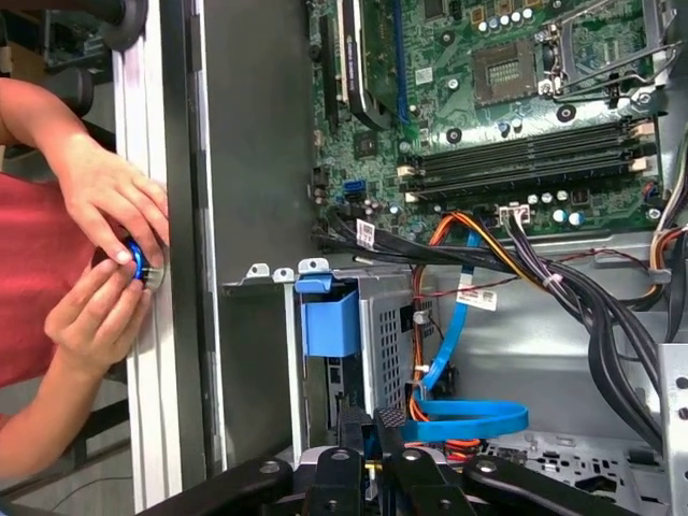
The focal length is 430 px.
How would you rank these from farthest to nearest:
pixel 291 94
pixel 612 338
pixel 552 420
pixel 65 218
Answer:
pixel 65 218, pixel 291 94, pixel 552 420, pixel 612 338

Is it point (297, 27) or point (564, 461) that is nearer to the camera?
point (564, 461)

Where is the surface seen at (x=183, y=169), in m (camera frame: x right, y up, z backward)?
(-0.085, 0.051, -0.230)

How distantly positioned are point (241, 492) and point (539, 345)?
0.886 ft

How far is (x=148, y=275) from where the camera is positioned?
1.551ft

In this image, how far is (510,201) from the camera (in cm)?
29.4

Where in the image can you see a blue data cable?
(473, 413)

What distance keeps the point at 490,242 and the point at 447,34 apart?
0.569ft

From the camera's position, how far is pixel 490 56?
30.6cm

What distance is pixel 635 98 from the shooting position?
0.876ft

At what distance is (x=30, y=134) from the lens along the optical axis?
0.58 metres

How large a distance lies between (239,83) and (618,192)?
252 millimetres

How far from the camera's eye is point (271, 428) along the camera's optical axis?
0.29 m

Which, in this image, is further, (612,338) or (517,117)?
(517,117)

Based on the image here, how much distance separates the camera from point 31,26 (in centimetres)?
183.4

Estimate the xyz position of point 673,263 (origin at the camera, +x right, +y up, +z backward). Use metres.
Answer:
(0.163, -0.001, -0.207)

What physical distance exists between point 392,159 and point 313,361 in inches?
7.52

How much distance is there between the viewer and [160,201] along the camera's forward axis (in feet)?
1.56
